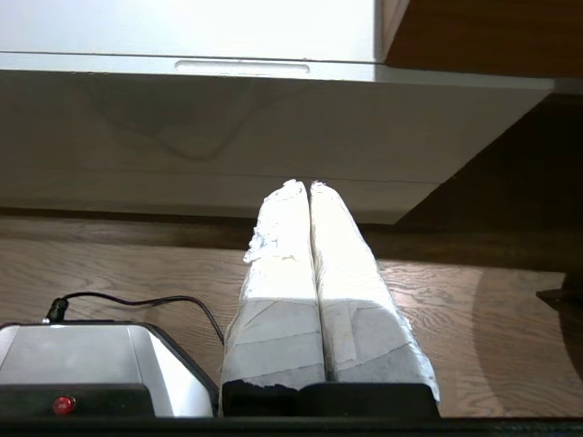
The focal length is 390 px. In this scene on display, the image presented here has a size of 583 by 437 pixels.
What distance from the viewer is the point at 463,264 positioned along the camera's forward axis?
0.91m

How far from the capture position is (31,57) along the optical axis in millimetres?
350

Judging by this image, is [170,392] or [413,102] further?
[170,392]

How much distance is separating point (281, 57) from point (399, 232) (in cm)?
64.9

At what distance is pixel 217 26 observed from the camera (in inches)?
14.09

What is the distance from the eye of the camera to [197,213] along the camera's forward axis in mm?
811

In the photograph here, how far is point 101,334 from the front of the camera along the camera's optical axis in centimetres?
60.9

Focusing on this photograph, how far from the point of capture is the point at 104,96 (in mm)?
386

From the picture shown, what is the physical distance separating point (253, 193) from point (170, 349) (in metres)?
0.29

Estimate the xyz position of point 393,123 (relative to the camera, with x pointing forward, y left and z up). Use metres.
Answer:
(0.423, -0.108, 0.101)

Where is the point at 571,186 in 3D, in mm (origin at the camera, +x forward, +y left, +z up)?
(984, -685, 78)

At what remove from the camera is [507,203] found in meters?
0.96

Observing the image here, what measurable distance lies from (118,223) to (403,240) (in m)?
0.67

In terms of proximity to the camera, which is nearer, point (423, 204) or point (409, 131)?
point (409, 131)

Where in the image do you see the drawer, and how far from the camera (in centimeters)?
(186, 134), 46.0 centimeters

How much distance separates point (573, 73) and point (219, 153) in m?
0.38

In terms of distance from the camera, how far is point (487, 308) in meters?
0.90

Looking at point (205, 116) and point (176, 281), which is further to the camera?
point (176, 281)
